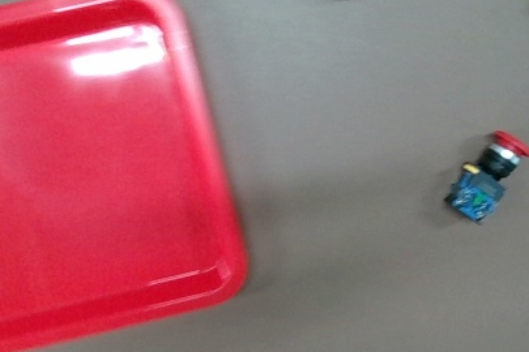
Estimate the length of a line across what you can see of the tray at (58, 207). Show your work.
Actual size ≈ 26.9 cm
Opposite edges: (0, 7), (70, 338)
Size in the image = √((70 − 0)² + (338 − 7)²) = 338 px
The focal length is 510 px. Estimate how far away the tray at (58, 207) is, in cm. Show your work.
Depth = focal length × actual size / size in the image = 510 × 26.9 / 338 = 40.6 cm
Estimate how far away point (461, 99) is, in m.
0.45
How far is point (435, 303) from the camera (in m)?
0.50
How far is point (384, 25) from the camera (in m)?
0.42
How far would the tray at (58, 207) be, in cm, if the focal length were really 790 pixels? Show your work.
Depth = focal length × actual size / size in the image = 790 × 26.9 / 338 = 62.9 cm
